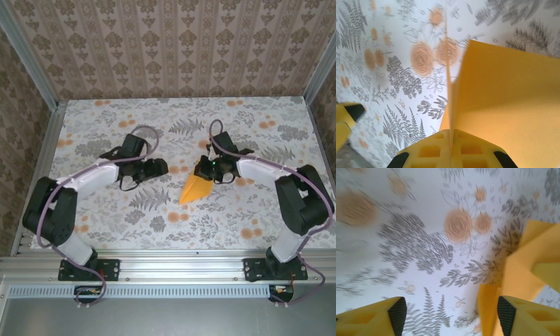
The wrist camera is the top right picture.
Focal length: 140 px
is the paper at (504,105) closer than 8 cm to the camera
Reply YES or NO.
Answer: NO.
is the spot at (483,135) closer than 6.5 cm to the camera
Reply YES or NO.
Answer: NO.
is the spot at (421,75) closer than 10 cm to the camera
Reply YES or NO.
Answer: NO.
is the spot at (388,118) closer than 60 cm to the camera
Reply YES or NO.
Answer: YES.
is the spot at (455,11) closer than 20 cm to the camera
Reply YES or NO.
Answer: YES.
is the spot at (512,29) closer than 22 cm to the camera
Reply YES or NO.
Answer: YES.
